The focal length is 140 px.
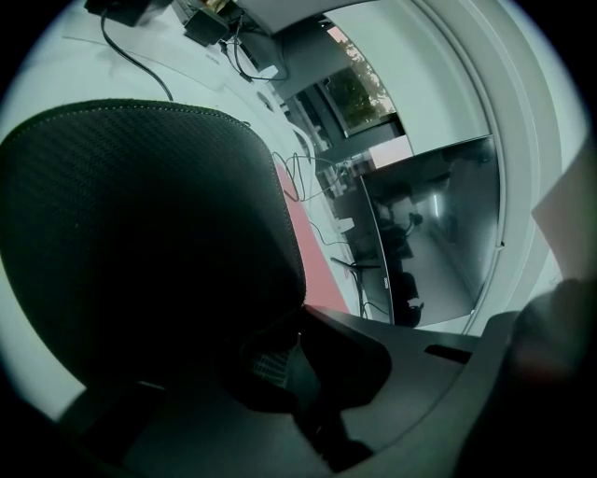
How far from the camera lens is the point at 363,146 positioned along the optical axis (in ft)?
1.896

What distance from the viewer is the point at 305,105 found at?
0.587 meters

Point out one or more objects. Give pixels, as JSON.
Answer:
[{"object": "black underside", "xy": [140, 233]}]

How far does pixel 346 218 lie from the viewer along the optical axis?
0.442 meters

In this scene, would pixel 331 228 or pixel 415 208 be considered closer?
pixel 415 208

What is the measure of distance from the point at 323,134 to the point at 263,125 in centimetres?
55.6

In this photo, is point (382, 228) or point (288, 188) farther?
point (382, 228)

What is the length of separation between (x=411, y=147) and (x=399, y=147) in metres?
0.057

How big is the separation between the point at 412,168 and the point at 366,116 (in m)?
0.543

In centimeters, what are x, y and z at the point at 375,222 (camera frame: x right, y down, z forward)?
(17.6, -3.3, 30.0)

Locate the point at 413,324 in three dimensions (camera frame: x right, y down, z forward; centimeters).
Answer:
(44.9, 34.2, 41.0)

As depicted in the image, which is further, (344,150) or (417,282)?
(344,150)

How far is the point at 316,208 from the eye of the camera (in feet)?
1.078

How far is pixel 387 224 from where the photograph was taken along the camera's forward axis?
0.960 feet

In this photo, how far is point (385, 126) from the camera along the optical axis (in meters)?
0.498

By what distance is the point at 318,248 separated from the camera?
0.859 feet

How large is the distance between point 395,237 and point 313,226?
0.202 m

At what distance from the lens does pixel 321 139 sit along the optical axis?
64.0 cm
